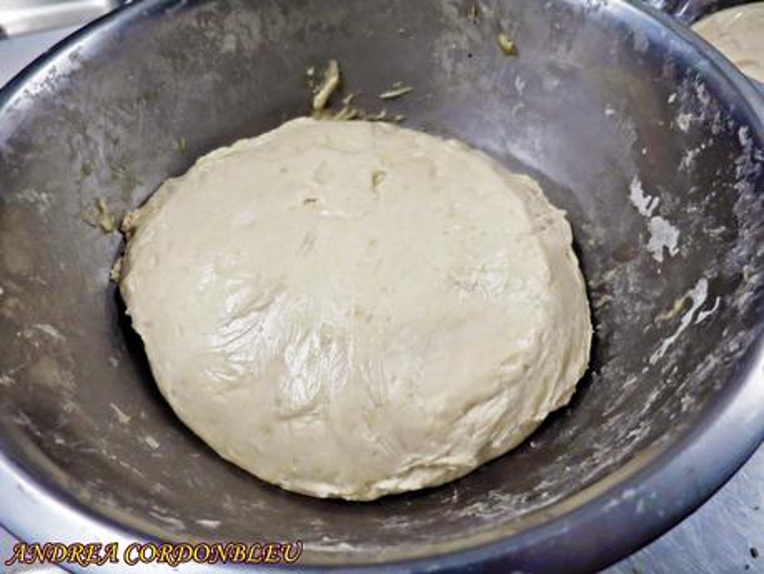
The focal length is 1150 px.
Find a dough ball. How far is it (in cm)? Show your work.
Location: (357, 305)
Edge pixels: (124, 278), (590, 335)
Span in the image = √((590 - 124)² + (335 - 278)²) = 469 px
Real span ≈ 20.0 cm
Distance = focal length × real span / span in the image = 1150 × 20.0 / 469 = 49.0 cm
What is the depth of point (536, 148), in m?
0.575
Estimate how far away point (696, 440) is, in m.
0.403
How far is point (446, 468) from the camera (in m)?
0.470
